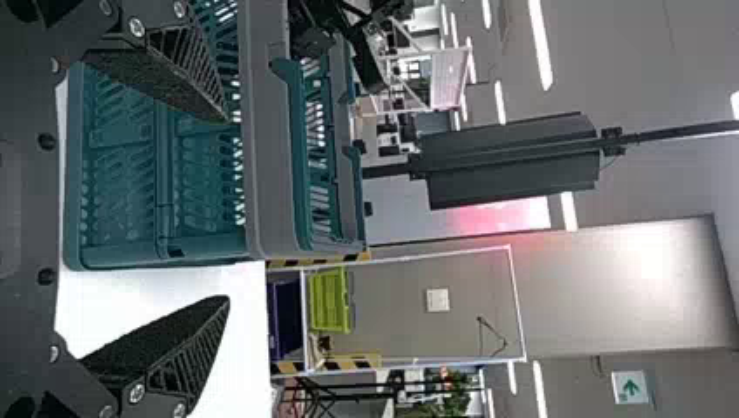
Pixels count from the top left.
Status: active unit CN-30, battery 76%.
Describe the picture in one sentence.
A sideways view from a gripper shows its two dark fingers near teal and grey plastic crates on a white surface, with a large indoor room behind.
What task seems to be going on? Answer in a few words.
Handling a plastic crate
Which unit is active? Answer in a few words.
CN-30
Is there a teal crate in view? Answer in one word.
Yes
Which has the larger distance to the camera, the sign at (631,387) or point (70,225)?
I think the sign at (631,387).
